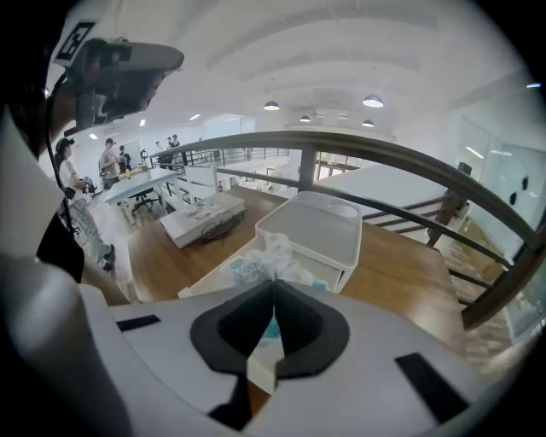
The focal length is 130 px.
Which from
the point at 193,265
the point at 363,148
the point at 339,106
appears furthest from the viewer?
the point at 339,106

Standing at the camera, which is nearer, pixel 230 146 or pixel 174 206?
pixel 230 146

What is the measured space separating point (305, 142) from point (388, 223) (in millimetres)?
2003

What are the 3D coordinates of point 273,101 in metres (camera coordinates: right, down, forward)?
(-0.023, -4.055, 3.638)

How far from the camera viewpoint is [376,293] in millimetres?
204

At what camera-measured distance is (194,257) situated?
303mm

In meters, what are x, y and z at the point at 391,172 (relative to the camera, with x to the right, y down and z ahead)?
(1.580, -0.598, 1.329)

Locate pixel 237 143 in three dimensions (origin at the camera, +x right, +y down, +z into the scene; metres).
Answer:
(-0.221, -0.443, 0.702)

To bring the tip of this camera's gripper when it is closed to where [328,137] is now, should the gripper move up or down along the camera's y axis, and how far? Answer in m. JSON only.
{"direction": "up", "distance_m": 0.358}

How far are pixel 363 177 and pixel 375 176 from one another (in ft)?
0.561

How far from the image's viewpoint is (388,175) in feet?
4.469

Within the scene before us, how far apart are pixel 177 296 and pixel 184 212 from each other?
30.1cm

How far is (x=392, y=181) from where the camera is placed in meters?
1.356

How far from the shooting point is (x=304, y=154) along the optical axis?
0.527 m

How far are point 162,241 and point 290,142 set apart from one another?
24.79 inches

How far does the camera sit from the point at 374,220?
1.701 m

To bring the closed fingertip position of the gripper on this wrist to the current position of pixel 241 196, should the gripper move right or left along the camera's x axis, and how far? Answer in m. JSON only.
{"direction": "left", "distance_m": 0.156}

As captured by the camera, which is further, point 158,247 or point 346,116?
point 346,116

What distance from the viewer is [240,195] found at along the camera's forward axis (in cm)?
65.2

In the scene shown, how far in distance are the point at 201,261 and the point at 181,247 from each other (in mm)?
94

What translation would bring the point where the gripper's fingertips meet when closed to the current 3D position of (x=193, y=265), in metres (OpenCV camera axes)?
(-0.195, 0.069, 0.174)

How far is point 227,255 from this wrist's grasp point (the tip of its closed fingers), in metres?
0.242

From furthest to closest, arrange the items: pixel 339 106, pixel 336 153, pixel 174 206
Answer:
pixel 339 106
pixel 174 206
pixel 336 153

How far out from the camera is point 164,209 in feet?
7.022

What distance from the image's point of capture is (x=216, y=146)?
0.823 m

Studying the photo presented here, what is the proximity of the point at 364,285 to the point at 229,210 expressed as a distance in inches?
17.82

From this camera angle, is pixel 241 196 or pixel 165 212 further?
pixel 165 212
